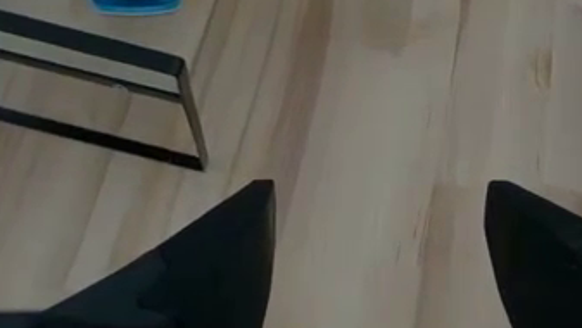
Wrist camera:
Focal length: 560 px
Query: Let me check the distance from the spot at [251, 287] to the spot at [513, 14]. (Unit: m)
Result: About 0.500 meters.
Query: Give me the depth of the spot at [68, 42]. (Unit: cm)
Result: 27.7 centimeters or so.
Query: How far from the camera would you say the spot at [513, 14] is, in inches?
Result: Around 20.0 inches.
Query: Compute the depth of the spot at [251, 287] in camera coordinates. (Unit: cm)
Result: 8.8 centimeters.
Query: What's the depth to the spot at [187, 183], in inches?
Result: 17.6 inches or so.
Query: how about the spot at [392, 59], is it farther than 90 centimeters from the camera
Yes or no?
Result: no
